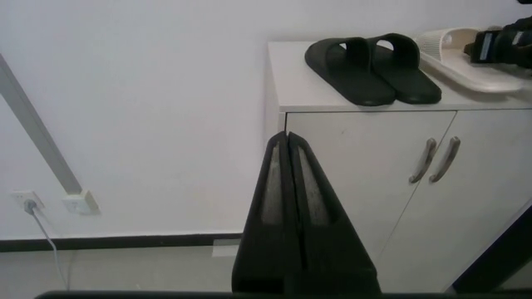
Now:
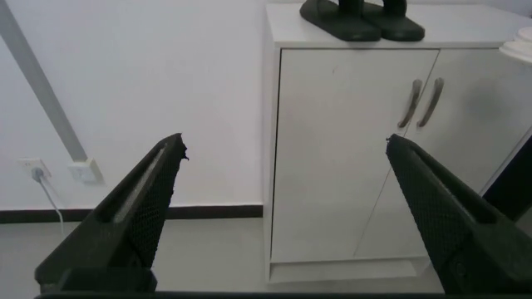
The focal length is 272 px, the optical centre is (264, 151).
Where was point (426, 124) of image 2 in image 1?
[439, 179]
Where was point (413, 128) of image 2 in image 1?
[425, 183]
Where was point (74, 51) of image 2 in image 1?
[67, 88]
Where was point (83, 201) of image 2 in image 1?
[78, 231]
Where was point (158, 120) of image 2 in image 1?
[155, 154]
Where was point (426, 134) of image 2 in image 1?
[439, 189]
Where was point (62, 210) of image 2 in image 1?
[55, 239]
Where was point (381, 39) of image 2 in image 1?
[395, 101]
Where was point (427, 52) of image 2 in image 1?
[443, 113]
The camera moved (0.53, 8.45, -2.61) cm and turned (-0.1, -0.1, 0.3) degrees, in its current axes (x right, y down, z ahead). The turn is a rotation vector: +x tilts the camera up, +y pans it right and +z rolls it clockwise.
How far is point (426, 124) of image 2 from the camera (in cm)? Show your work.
Same point in image 1: (439, 179)
Lens distortion: small
Corrected for the turn = (439, 179) rotated by (0.1, 0.1, -0.3) degrees = (440, 178)
Disparity in y = 178 - 124 = 54 px
Pixels from centre = 178 - 151 = 27 px
Depth = (focal length * move down - pixels from centre * move ahead) / disparity = (272 * 8.45 - 27 * (-2.61)) / 54 = (2298.4 - (-70.47)) / 54 = 2368.87 / 54 = 43.9 cm
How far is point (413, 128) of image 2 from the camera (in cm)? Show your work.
Same point in image 1: (425, 183)
Lens distortion: small
Corrected for the turn = (425, 183) rotated by (0.1, 0.1, -0.3) degrees = (426, 182)
Disparity in y = 182 - 128 = 54 px
Pixels from centre = 182 - 151 = 31 px
Depth = (focal length * move down - pixels from centre * move ahead) / disparity = (272 * 8.45 - 31 * (-2.61)) / 54 = (2298.4 - (-80.91)) / 54 = 2379.31 / 54 = 44.1 cm
